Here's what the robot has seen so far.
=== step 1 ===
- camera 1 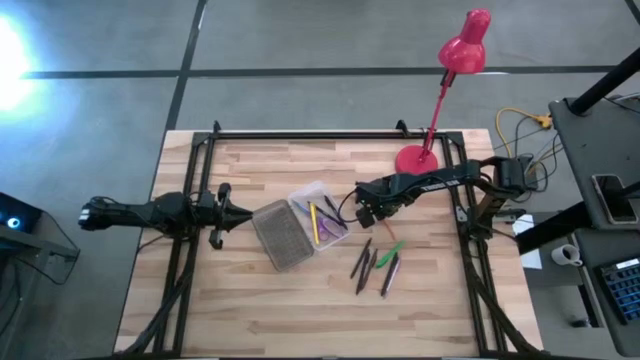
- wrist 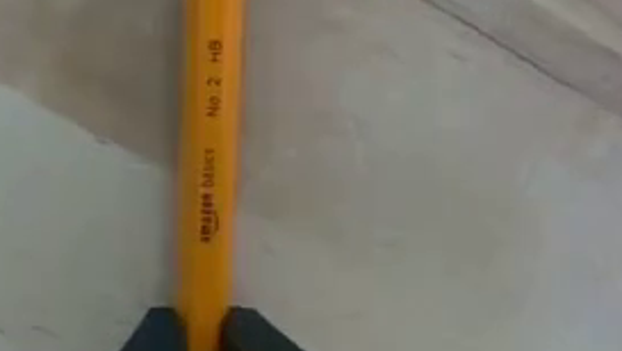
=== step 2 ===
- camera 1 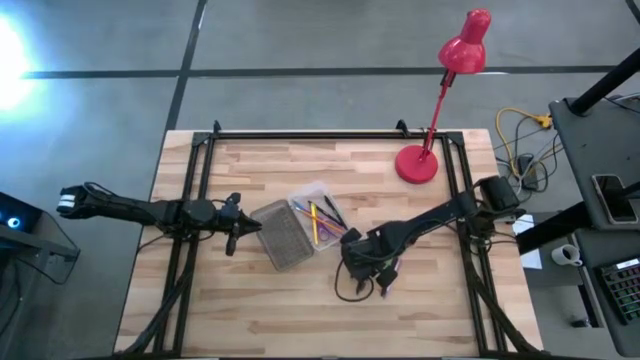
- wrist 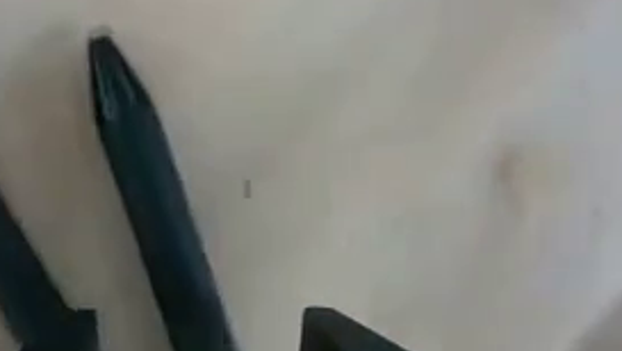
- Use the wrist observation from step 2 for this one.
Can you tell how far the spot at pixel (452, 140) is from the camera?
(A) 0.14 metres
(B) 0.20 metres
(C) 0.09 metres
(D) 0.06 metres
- A
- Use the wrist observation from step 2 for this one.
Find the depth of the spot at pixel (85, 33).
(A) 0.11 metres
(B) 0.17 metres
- A
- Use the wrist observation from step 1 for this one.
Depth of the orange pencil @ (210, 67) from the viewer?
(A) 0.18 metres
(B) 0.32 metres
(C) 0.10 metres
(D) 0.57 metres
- C
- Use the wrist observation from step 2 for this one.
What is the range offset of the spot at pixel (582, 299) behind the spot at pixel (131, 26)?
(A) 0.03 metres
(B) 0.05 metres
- A
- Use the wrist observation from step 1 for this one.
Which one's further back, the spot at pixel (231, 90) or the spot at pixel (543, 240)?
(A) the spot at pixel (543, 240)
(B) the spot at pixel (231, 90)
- A
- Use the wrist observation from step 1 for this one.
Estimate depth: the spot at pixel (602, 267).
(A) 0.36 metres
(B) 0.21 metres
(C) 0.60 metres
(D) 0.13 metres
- D
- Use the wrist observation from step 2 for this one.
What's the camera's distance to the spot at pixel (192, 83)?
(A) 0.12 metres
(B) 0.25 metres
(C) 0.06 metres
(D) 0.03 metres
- A
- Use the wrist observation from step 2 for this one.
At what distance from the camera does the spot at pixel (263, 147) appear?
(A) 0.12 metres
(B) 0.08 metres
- A
